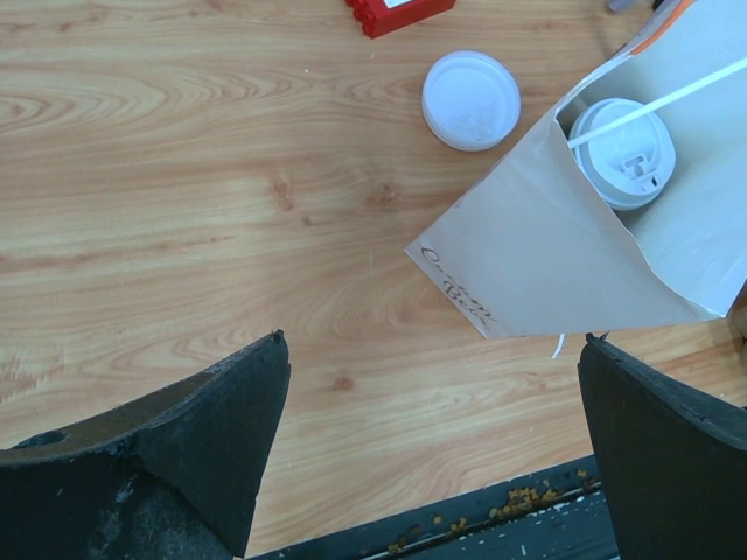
- Would you say the white lid near (472, 102) is wider than 1.5 inches?
= yes
